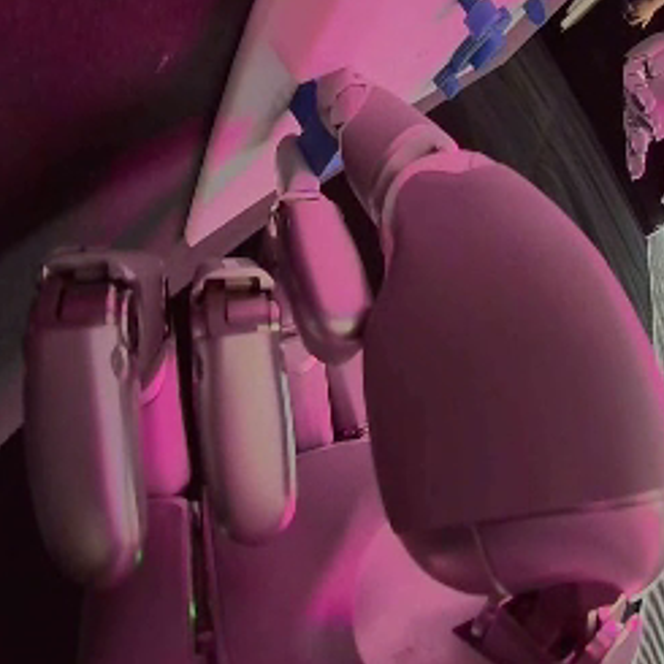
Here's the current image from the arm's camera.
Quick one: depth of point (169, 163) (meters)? 0.110 meters
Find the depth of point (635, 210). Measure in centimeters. 190.6 centimeters
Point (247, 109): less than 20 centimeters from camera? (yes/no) yes
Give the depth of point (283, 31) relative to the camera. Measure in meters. 0.074 meters
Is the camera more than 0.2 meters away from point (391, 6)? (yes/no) no
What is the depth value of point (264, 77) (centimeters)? 9.6 centimeters
